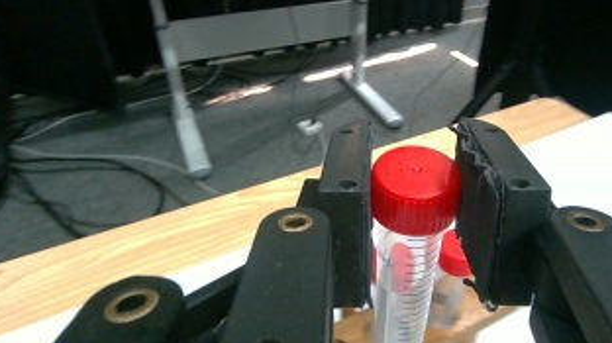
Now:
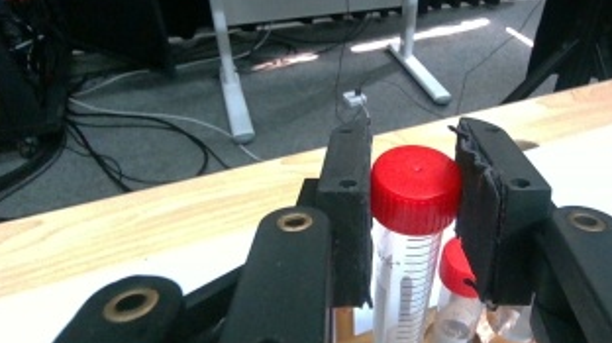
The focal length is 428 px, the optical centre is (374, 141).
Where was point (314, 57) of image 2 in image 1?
[268, 89]
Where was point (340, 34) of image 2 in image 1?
[292, 65]
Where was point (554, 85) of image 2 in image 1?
[498, 103]
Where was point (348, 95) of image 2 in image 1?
[303, 124]
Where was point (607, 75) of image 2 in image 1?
[544, 92]
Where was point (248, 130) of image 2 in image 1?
[204, 165]
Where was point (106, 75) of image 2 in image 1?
[51, 118]
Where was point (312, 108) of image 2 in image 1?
[269, 139]
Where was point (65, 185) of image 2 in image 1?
[10, 236]
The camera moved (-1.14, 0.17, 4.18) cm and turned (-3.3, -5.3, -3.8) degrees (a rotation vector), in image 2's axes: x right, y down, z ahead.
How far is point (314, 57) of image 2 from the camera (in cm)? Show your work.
Same point in image 1: (268, 89)
Lens distortion: small
With the camera's turn undone = (268, 89) rotated by (3.3, 5.3, 3.8) degrees = (313, 59)
Disparity in y = 59 - 57 = 2 px, too small to triangulate
Depth by eye ≈ 188.1 cm
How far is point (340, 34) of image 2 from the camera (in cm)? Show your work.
Same point in image 1: (292, 65)
Lens distortion: small
With the camera's turn undone = (292, 65) rotated by (3.3, 5.3, 3.8) degrees = (338, 36)
Disparity in x = 338 - 340 = -2 px, too small to triangulate
Depth by eye ≈ 209.2 cm
